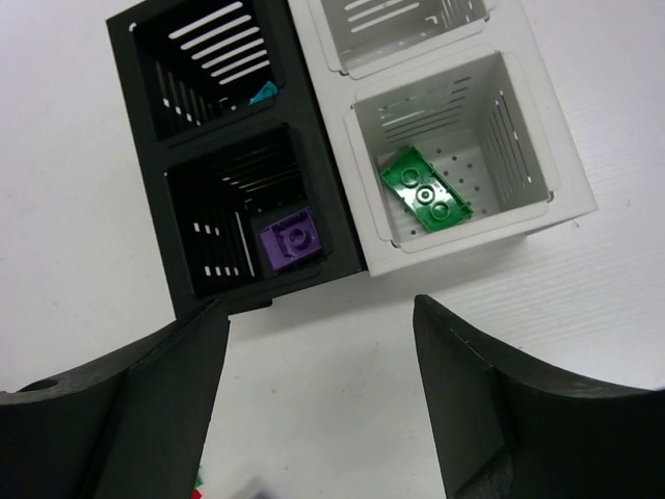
<question>The white container seen at x=457, y=156 and the green brick seen at x=426, y=194: which one is closer to the gripper's fingertips?
A: the green brick
B: the white container</question>
<answer>A</answer>
<question>Tell me which is closer to the gripper's fingertips, the black container seen at x=223, y=156 or the purple brick seen at x=291, y=241.
A: the black container
B: the purple brick</question>
<answer>A</answer>
